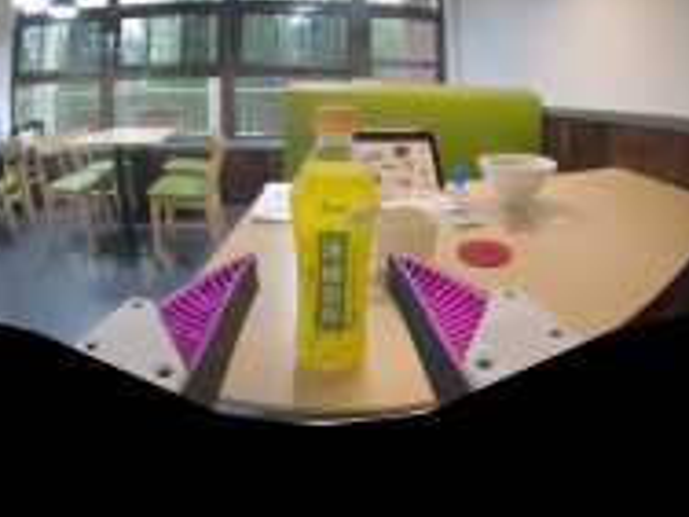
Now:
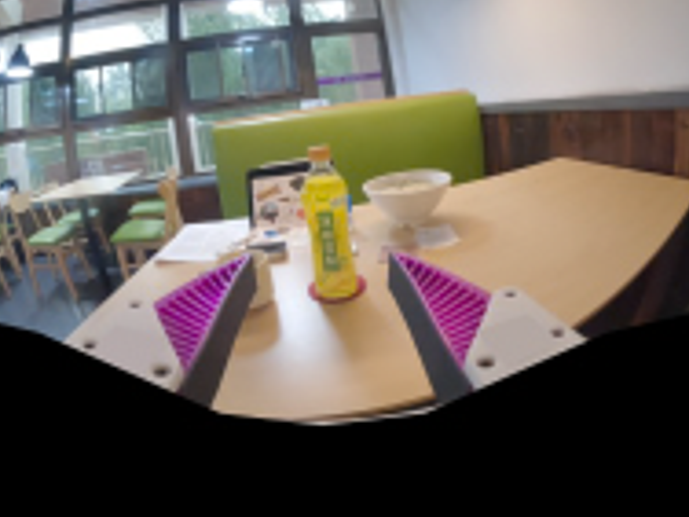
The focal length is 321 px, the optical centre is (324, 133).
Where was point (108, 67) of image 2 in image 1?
[156, 19]
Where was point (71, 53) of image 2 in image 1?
[120, 0]
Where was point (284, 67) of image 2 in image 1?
[341, 43]
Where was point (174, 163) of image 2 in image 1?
[211, 124]
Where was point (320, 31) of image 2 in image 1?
[380, 12]
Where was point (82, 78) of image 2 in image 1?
[127, 28]
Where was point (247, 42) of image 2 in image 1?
[307, 12]
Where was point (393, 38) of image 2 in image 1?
[452, 31]
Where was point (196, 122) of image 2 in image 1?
[243, 86]
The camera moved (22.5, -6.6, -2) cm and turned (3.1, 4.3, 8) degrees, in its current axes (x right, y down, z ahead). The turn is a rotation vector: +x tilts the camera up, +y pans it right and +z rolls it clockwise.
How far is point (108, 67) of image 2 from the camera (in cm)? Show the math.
In image 1: (156, 19)
Lens distortion: too large to triangulate
Depth by eye ≈ 282.5 cm
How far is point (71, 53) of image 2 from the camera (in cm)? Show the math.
In image 1: (120, 0)
Lens distortion: too large to triangulate
Depth by eye ≈ 260.3 cm
